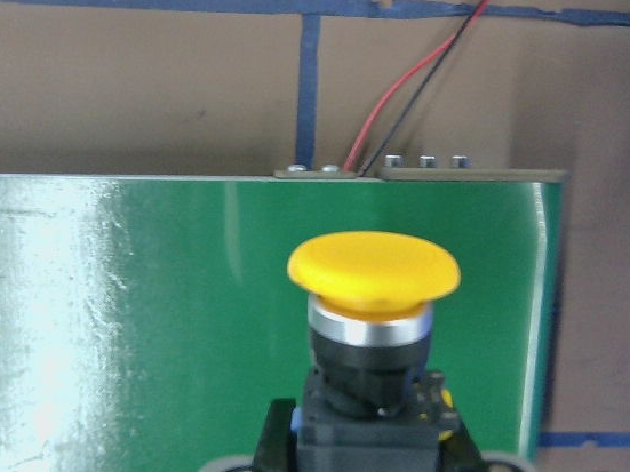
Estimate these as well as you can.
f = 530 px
Q: Point [46, 118]: more than 0.2 m from the lens or not?
A: yes
Q: Find the real distance, not the image one, between point [200, 415] and point [1, 309].
A: 0.095 m
Q: I need the actual distance from point [103, 318] to point [365, 119], not the on-screen one.
A: 0.172 m
